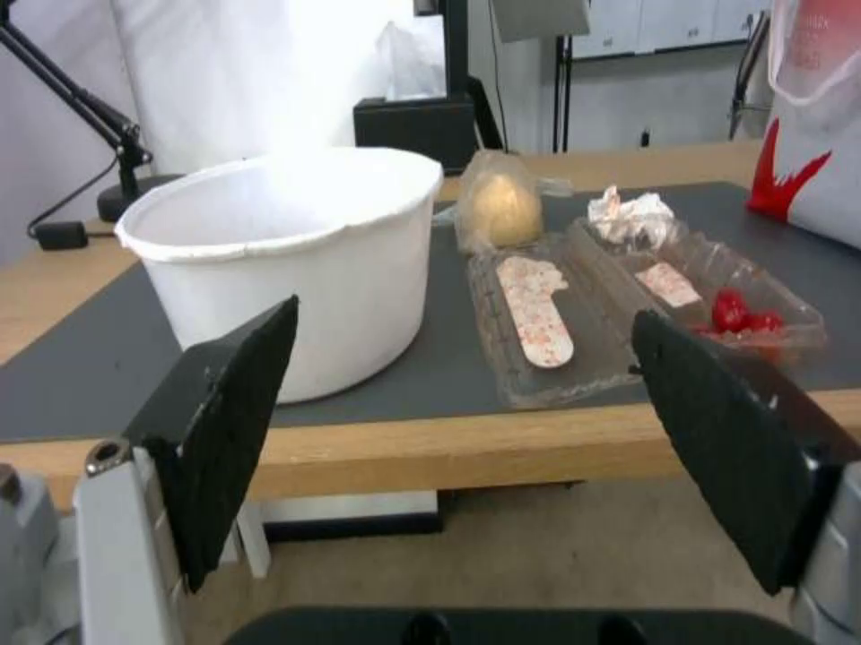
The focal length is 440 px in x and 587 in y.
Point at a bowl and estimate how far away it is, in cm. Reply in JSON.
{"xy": [297, 260], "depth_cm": 24.7}
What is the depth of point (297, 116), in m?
0.83
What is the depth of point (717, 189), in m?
0.60
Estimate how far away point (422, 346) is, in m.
0.34
